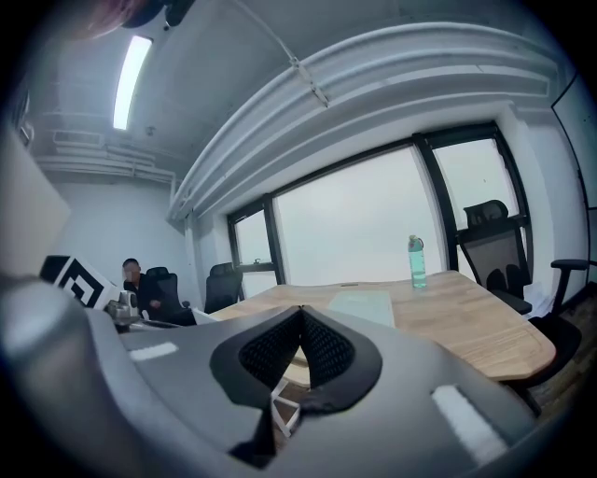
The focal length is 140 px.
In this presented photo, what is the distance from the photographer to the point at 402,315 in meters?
0.407

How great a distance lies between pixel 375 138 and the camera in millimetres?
889

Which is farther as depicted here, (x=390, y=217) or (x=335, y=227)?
(x=335, y=227)

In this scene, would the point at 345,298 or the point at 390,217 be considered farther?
the point at 390,217

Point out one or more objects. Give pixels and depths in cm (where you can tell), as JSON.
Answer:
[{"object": "seated person", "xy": [141, 285]}, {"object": "folder", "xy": [367, 306], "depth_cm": 44.7}]

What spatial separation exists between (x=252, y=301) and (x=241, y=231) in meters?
1.372

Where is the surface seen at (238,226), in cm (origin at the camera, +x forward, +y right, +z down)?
(209.2, -98.1, -15.2)

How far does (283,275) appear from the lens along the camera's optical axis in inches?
62.56

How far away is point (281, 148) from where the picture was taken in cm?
119.6

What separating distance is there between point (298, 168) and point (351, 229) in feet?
2.433

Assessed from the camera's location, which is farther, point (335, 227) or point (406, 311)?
point (335, 227)

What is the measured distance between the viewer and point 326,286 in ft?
3.290

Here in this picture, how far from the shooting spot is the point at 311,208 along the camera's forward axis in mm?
1441

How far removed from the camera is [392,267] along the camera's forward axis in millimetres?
1028

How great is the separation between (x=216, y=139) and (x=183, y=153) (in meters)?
2.030

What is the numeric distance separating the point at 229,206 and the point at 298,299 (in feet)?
5.215

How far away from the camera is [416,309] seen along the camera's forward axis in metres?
0.405

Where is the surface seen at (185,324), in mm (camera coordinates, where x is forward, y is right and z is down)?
(1088, -1225, 938)
